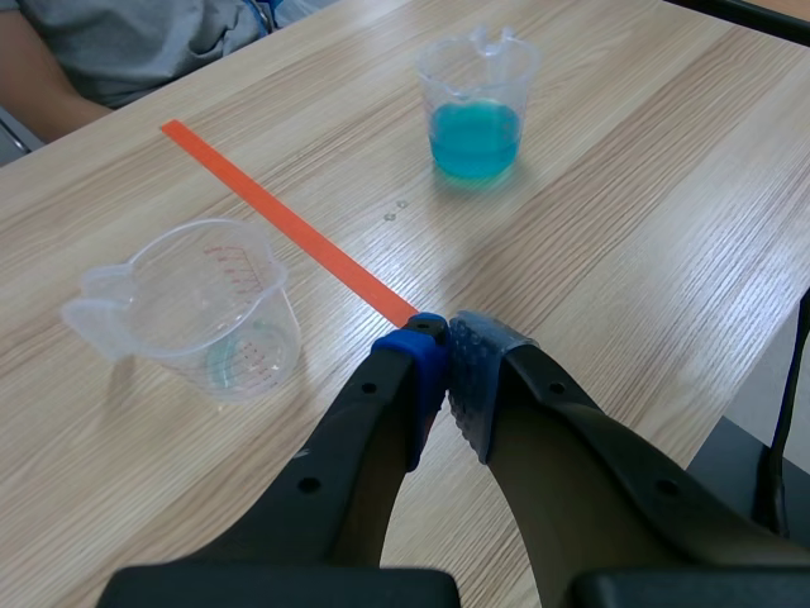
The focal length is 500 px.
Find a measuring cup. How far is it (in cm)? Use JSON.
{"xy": [198, 304], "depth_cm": 33.3}
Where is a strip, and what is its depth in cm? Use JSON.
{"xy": [322, 250], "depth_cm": 39.5}
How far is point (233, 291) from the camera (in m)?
0.34
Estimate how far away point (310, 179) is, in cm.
44.2
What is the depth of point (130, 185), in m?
0.45
